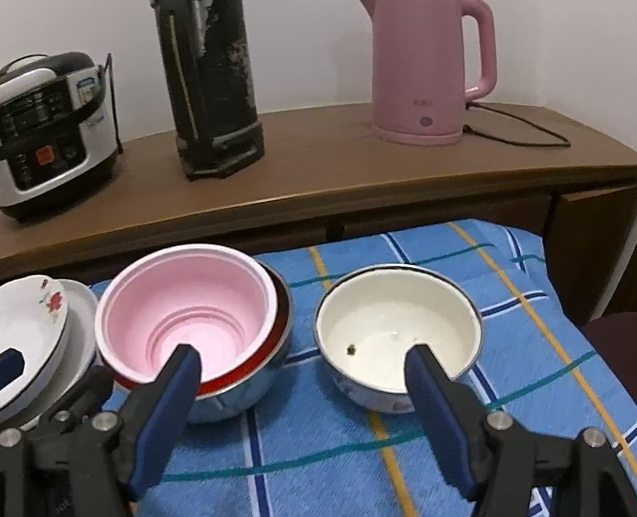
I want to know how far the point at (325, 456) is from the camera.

18.7 cm.

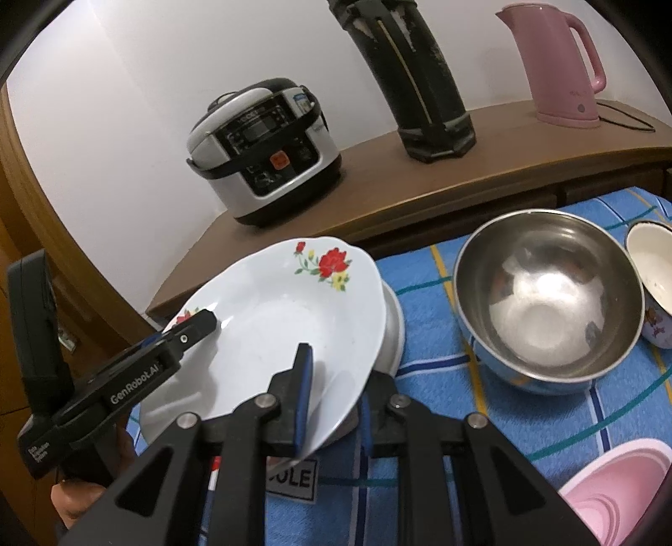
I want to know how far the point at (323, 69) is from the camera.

44.0 cm.

